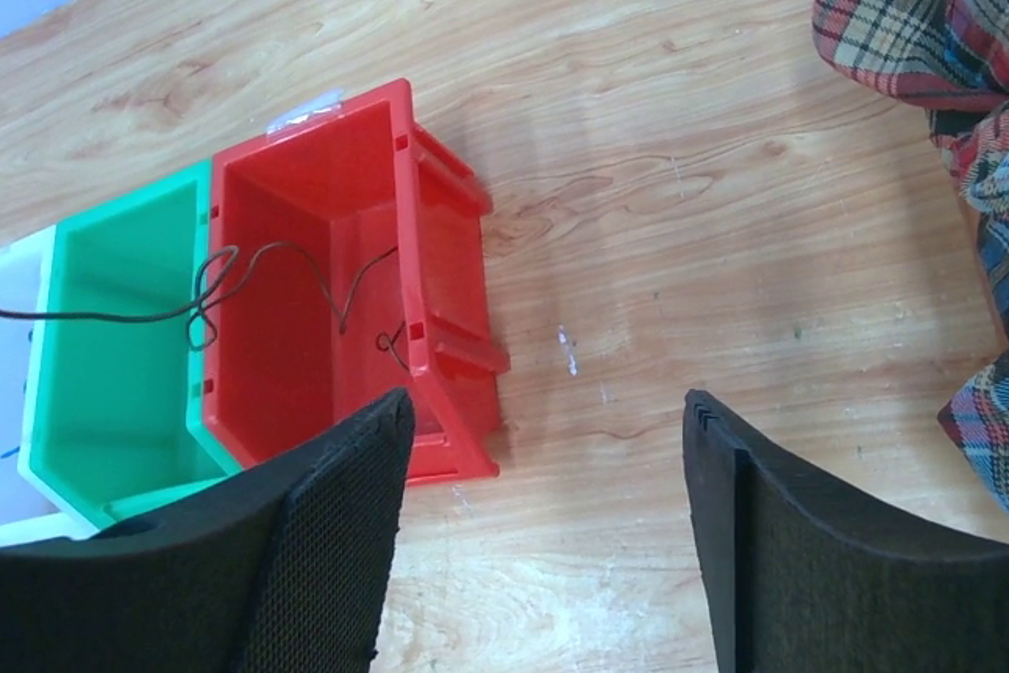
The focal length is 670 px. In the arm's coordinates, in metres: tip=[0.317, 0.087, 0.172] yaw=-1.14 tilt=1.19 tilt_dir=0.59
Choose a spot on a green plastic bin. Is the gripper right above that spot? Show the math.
Green plastic bin: pixel (121, 453)
Going straight down, the gripper lands at: (705, 464)
Gap right in the picture ≈ -0.320 m
Gap up in the picture ≈ 0.013 m
Picture right, in the arm's axes = (cos(yaw), sin(yaw)) = (cos(-1.14), sin(-1.14)) = (0.418, -0.909)
Picture up, in the arm's axes = (-sin(yaw), cos(yaw)) = (0.909, 0.418)
Move = gap right * picture right + gap up * picture up = -0.320 * (0.418, -0.909) + 0.013 * (0.909, 0.418) = (-0.122, 0.296) m
Goal = tip + move = (0.317, 0.087) + (-0.122, 0.296) = (0.195, 0.383) m
Distance to move = sqrt((-0.122)^2 + 0.296^2) = 0.320 m
Lined up (within 0.02 m)? 0.320 >= 0.02, so no
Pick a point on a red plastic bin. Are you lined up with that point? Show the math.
Red plastic bin: pixel (350, 188)
Going straight down, the gripper lands at: (705, 464)
Gap right in the picture ≈ -0.180 m
Gap up in the picture ≈ 0.153 m
Picture right, in the arm's axes = (cos(yaw), sin(yaw)) = (cos(-1.14), sin(-1.14)) = (0.418, -0.909)
Picture up, in the arm's axes = (-sin(yaw), cos(yaw)) = (0.909, 0.418)
Move = gap right * picture right + gap up * picture up = -0.180 * (0.418, -0.909) + 0.153 * (0.909, 0.418) = (0.064, 0.228) m
Goal = tip + move = (0.317, 0.087) + (0.064, 0.228) = (0.381, 0.315) m
Distance to move = sqrt(0.064^2 + 0.228^2) = 0.237 m
Lined up (within 0.02 m)? 0.237 >= 0.02, so no
